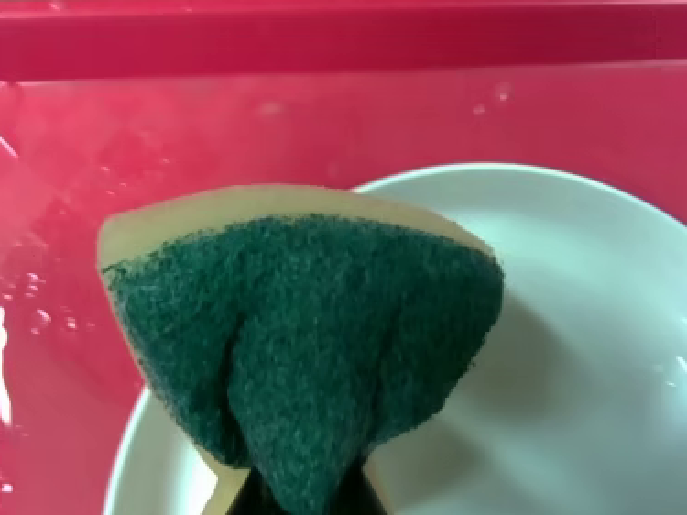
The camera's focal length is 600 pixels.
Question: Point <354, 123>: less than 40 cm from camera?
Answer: yep

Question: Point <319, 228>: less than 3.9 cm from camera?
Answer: nope

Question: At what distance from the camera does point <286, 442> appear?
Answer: 7.9 cm

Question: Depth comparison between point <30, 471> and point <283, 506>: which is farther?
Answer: point <30, 471>

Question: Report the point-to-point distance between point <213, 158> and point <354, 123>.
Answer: 4.0 cm

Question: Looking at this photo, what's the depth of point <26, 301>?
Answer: 14.3 cm

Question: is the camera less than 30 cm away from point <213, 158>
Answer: yep

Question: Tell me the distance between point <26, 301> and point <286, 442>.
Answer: 9.7 cm

